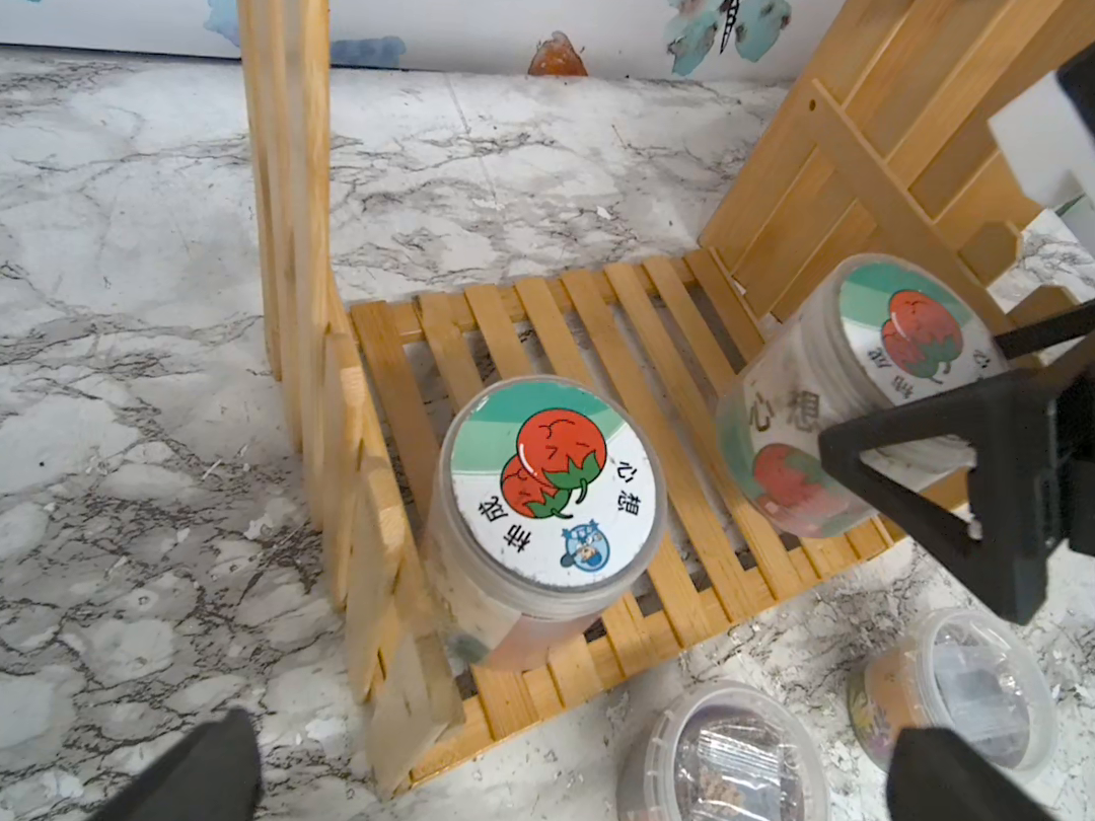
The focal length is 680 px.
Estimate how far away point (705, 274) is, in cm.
45.2
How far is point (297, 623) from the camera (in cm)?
28.8
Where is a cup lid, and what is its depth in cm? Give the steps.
Location: (552, 474)
Edge pixels: (503, 382), (604, 583)
Span in pixels = √((604 − 503)² + (583 − 382)²) = 225 px
Actual span ≈ 7.6 cm
Depth = focal length × actual span ÷ span in pixels = 680 × 7.6 ÷ 225 = 23.0 cm
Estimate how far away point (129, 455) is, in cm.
30.2
